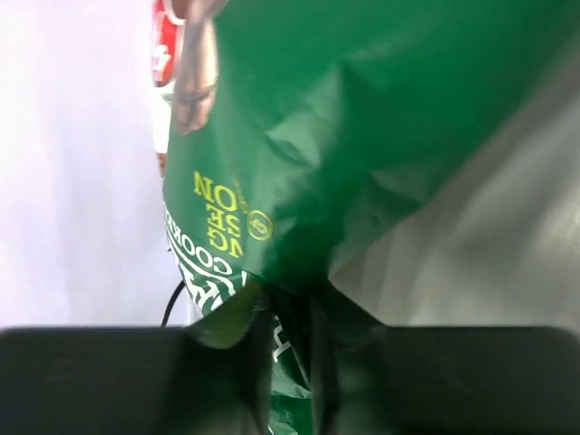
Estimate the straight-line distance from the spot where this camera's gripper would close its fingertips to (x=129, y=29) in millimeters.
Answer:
503

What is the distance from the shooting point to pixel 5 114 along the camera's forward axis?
18.60 inches

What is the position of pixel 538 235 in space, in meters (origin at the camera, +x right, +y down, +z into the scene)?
(0.071, 0.004, 0.102)

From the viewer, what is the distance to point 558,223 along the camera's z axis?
0.097m

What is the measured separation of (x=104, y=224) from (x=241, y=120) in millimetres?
558

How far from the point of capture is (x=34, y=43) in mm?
457

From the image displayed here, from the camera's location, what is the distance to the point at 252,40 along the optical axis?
0.322 ft

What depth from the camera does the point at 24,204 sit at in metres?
0.521

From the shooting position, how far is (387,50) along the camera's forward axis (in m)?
0.082

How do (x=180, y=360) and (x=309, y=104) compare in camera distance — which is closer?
(x=180, y=360)

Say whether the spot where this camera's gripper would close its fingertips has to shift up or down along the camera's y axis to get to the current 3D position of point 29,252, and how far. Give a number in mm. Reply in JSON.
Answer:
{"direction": "down", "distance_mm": 29}

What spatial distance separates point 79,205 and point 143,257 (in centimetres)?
13.8

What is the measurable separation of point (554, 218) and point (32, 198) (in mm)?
629

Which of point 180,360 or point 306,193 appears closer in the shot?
point 180,360

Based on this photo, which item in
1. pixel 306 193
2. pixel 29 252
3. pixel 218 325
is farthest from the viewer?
pixel 29 252

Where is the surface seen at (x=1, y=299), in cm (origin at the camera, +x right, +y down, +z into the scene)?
(-46.4, 12.4, 55.7)

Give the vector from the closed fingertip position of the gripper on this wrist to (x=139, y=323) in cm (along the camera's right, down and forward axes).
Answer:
(-29.4, 17.5, 52.6)

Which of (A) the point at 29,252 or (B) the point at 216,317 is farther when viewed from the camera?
(A) the point at 29,252

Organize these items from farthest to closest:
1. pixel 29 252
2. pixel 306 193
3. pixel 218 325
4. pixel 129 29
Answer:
pixel 29 252 → pixel 129 29 → pixel 306 193 → pixel 218 325

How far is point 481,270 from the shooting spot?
117mm

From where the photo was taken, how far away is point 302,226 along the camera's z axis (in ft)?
0.349

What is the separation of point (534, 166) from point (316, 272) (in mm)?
71

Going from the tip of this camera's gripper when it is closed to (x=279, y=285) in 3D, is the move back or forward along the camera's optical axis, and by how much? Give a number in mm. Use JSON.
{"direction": "back", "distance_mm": 30}

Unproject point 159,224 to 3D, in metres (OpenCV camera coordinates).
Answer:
(-0.235, 0.005, 0.619)

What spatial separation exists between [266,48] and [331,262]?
0.066 meters

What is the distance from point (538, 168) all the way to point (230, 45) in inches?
3.76

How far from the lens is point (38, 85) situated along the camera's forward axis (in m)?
0.475
